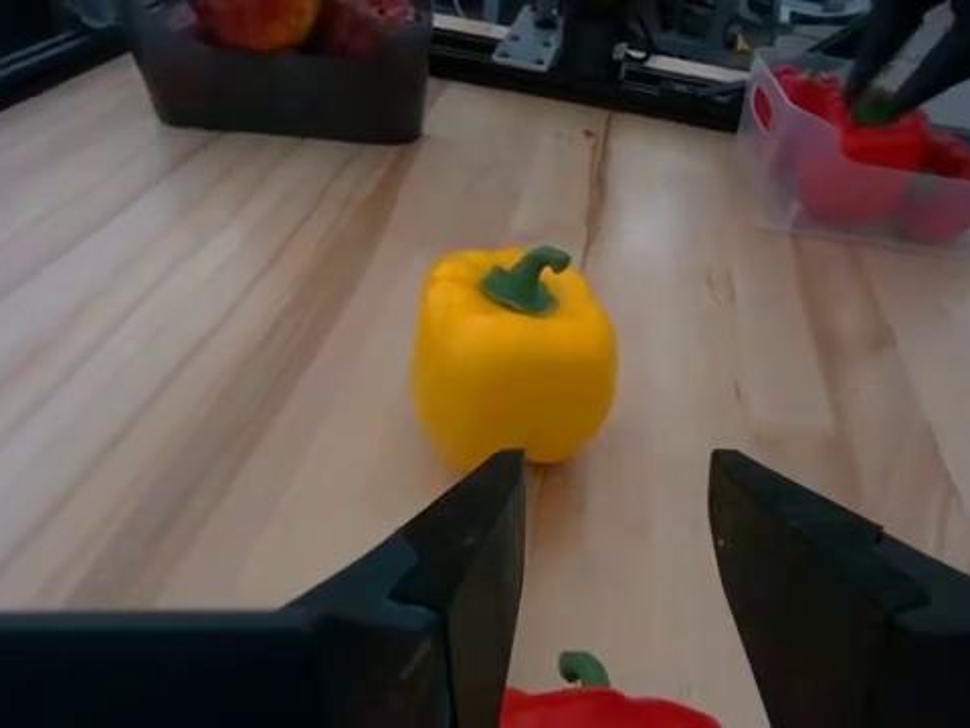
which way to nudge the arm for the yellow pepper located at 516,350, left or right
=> left
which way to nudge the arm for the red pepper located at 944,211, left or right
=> right
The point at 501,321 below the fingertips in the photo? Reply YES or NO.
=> NO
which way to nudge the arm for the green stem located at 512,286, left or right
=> left
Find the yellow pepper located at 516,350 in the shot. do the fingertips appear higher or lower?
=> lower
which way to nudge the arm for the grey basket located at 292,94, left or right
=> left
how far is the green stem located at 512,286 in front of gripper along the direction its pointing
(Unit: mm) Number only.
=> 126
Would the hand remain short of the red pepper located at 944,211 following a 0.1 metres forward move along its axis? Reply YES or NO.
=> YES
